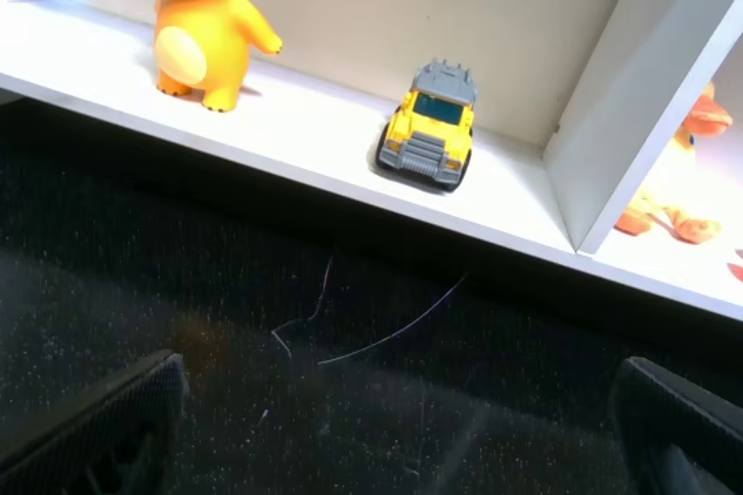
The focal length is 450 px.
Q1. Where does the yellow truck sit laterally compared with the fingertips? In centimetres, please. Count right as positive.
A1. +2.1

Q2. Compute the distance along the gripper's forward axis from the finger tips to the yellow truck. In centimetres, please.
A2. 22.2

